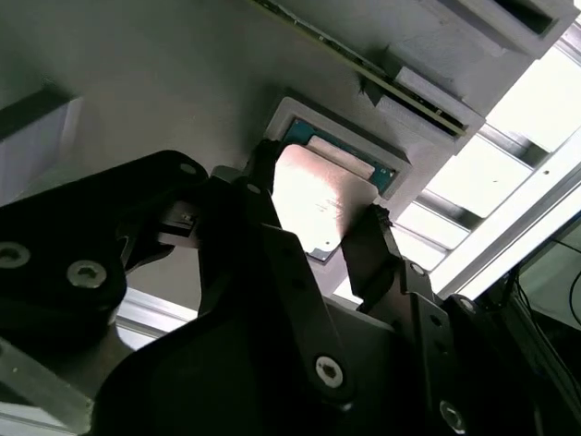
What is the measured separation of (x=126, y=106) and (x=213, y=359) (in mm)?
116

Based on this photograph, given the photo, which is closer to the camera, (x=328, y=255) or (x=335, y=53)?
(x=335, y=53)

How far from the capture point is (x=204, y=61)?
0.435ft

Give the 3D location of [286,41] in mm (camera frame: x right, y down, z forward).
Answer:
(-1, -62, 129)

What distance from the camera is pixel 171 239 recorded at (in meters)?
0.103

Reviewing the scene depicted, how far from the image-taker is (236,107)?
14.2cm

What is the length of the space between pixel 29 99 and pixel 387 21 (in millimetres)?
130

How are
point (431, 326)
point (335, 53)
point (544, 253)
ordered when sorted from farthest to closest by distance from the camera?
point (544, 253) → point (335, 53) → point (431, 326)

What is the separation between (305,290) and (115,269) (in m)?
0.038

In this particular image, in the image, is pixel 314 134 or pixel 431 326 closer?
pixel 431 326

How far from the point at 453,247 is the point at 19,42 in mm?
207

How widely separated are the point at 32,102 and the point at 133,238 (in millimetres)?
79

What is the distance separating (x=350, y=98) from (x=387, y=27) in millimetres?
27

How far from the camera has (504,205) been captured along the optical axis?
0.176m

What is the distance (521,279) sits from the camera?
44.79 inches

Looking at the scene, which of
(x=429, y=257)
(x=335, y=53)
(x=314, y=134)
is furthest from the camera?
(x=429, y=257)

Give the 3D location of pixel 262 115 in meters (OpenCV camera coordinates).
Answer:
(-0.011, -0.040, 0.144)

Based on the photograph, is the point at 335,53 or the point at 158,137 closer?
the point at 335,53

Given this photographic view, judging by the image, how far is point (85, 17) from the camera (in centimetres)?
12.5

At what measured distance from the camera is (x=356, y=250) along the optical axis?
0.146m

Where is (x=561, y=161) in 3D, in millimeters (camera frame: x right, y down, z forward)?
(121, -25, 162)

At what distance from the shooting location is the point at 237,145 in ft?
0.497

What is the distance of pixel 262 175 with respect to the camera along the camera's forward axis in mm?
123
